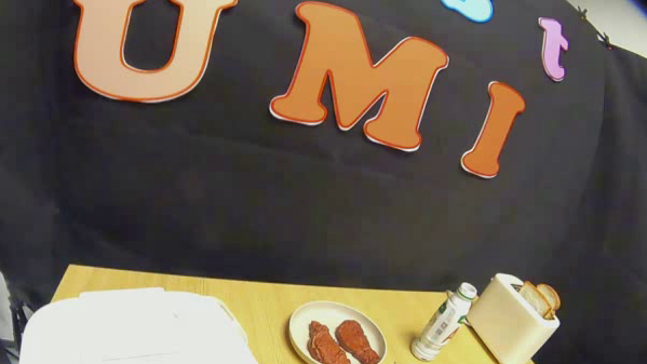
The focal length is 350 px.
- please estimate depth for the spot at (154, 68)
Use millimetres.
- approximately 590 millimetres
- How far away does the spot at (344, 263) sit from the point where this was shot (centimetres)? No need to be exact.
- approximately 86 centimetres
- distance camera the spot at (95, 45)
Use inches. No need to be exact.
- approximately 21 inches
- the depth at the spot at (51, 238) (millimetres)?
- approximately 669 millimetres
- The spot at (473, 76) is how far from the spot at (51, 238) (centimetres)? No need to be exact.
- approximately 115 centimetres
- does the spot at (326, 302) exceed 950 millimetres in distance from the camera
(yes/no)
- no
